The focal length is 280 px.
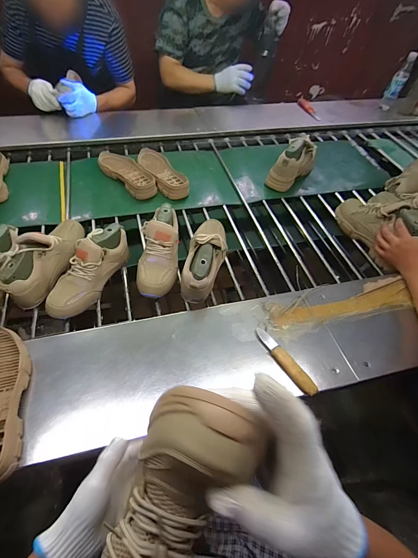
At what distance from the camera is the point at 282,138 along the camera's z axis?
1.286 m

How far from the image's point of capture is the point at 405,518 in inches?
40.29

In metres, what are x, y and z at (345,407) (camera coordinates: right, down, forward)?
(0.547, 0.530, 1.162)

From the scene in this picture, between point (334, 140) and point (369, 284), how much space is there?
83.8cm

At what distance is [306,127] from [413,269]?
89.1 centimetres

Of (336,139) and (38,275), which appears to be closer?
(38,275)

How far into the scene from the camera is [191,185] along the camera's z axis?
3.322 ft

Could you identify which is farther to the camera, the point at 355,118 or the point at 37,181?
the point at 355,118

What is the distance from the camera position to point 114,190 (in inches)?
36.91

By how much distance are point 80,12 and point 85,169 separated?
0.532 metres

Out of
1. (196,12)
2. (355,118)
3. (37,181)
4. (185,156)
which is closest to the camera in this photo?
(37,181)

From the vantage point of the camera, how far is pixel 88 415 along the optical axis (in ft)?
1.541

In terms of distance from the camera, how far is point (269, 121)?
151.2 cm

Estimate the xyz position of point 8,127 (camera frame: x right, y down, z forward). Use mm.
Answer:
(-805, -596, 1107)

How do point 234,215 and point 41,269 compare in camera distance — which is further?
point 234,215

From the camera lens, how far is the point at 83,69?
119.9 cm

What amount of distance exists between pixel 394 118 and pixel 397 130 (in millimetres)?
89

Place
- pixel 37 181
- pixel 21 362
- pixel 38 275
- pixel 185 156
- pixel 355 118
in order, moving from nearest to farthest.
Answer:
pixel 21 362
pixel 38 275
pixel 37 181
pixel 185 156
pixel 355 118

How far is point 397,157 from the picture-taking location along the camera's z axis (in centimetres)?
125.5

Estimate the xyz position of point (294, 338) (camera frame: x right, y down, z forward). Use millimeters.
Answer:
(182, 134, 626)

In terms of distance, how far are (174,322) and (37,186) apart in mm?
722

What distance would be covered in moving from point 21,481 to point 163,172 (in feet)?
3.876

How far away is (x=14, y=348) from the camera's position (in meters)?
0.514
